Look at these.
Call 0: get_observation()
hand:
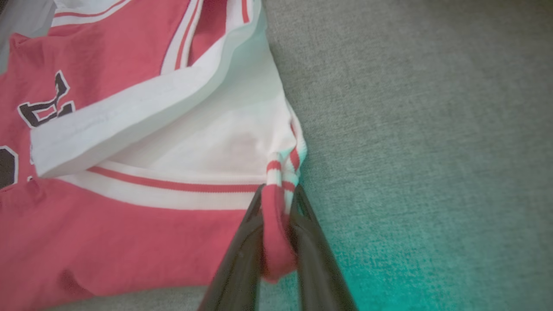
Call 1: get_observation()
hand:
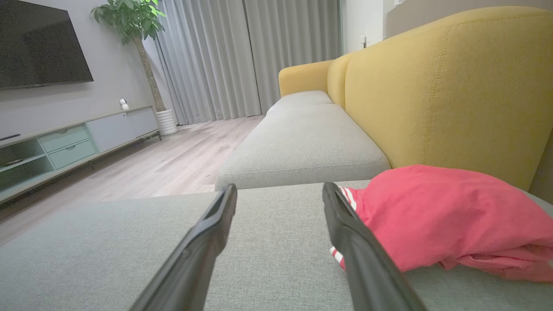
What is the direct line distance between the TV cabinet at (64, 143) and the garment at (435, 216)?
about 264.9cm
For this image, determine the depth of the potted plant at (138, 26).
about 279.7cm
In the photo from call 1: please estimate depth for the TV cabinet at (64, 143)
about 183.7cm
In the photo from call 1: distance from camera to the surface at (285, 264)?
about 26.1cm
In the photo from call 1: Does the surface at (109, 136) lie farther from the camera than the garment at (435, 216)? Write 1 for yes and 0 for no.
1
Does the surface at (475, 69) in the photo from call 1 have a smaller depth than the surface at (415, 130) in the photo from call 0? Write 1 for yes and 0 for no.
0
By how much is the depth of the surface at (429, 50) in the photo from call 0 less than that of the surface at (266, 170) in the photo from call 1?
56.8cm
